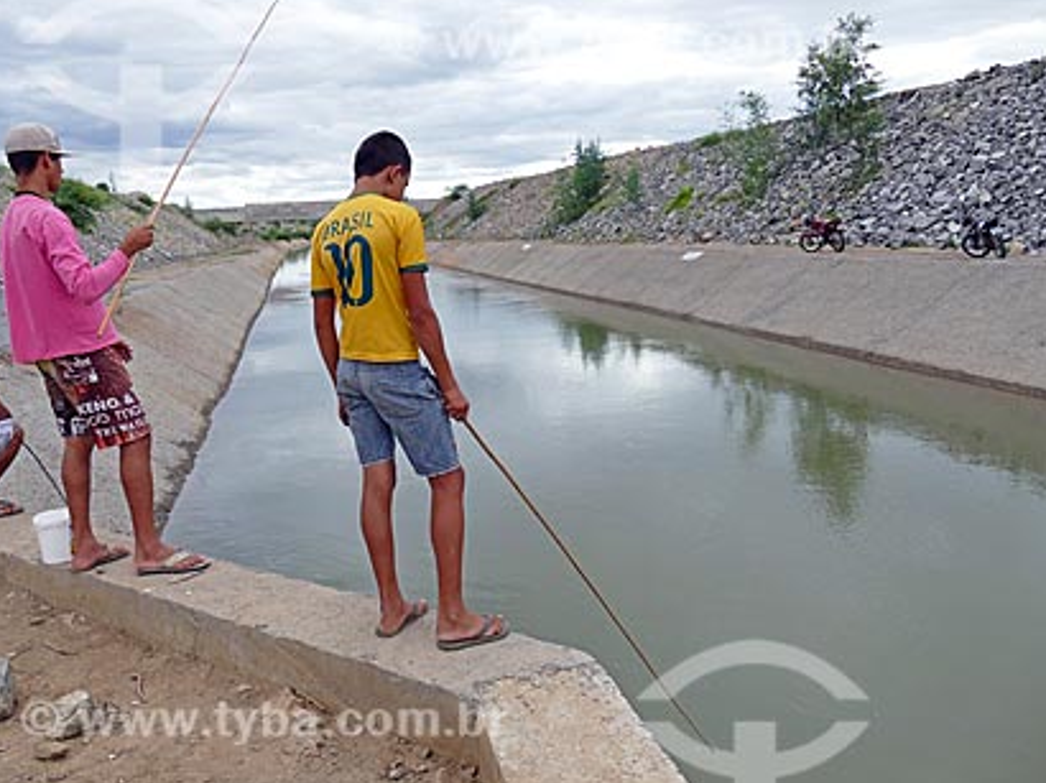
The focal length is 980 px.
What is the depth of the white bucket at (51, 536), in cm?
393.8
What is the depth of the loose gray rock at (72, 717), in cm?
304.6
